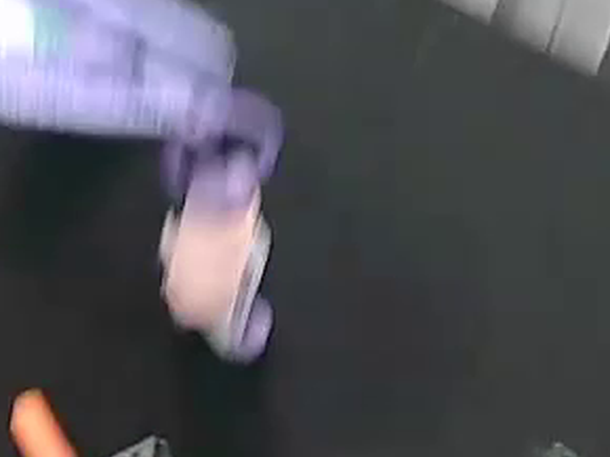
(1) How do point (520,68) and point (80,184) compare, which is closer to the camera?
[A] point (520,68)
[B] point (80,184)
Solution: B
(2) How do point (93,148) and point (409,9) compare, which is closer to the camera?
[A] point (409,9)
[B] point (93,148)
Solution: B
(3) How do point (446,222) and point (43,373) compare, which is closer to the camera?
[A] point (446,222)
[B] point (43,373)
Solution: B
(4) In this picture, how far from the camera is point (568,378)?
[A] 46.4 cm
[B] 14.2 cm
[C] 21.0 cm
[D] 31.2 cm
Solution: D
